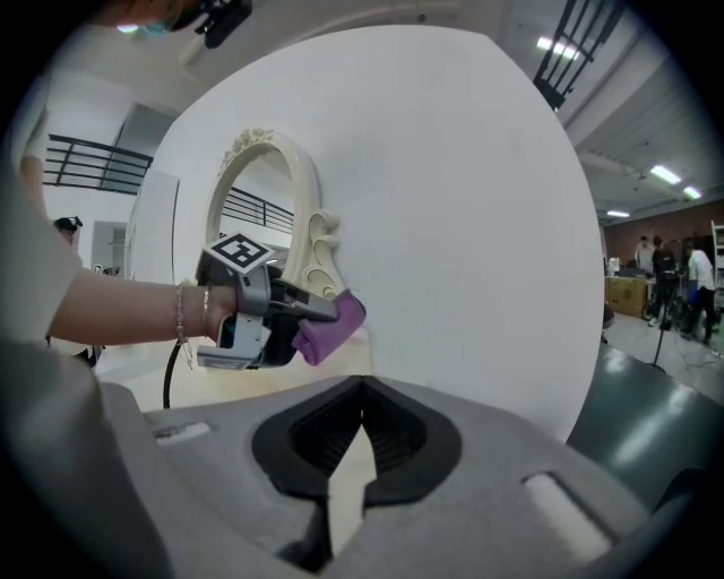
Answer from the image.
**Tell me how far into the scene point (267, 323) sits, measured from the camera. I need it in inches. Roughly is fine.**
Approx. 7 inches

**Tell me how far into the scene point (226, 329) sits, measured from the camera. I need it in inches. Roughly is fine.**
Approx. 6 inches

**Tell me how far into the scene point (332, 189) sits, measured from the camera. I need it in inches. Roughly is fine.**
Approx. 16 inches

